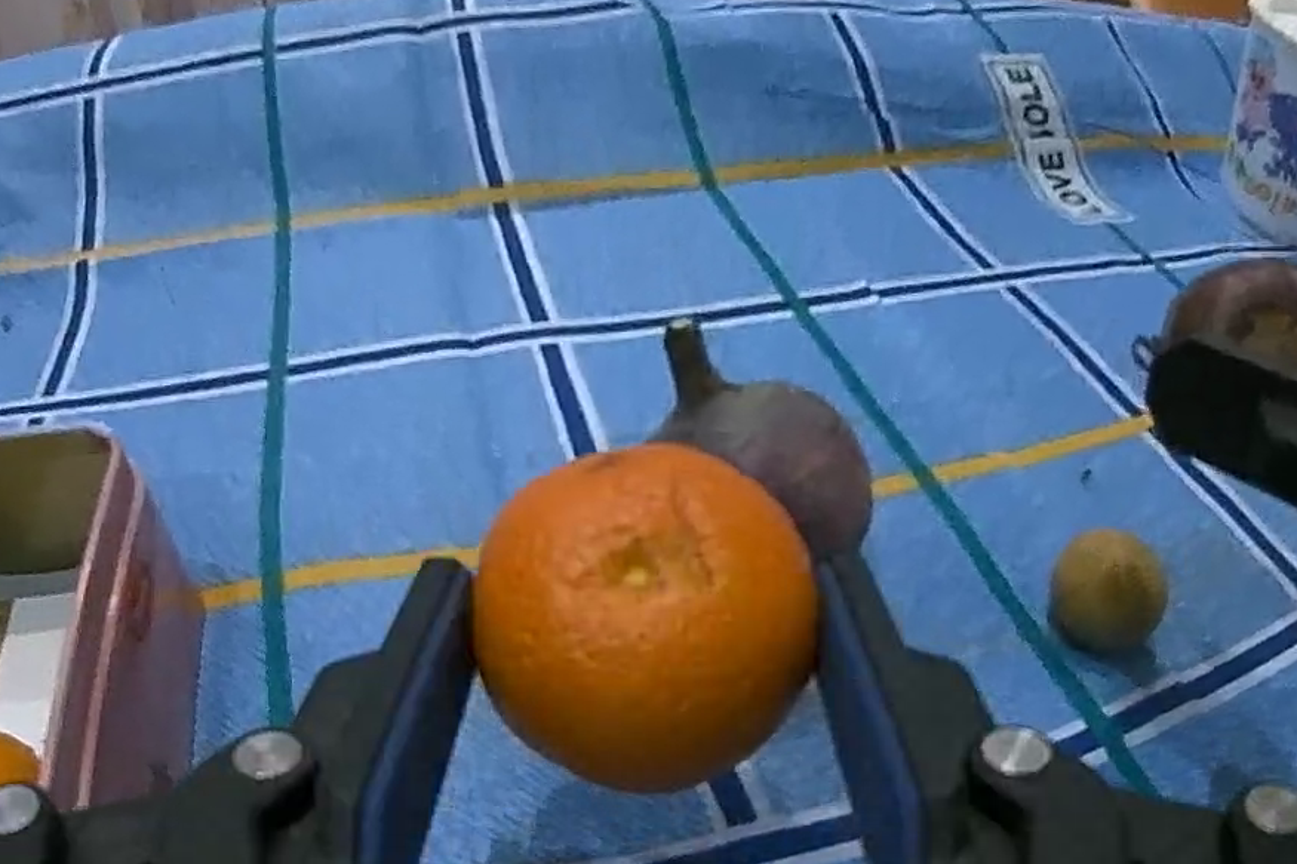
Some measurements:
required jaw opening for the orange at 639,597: 4.2 cm
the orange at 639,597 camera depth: 10.2 cm
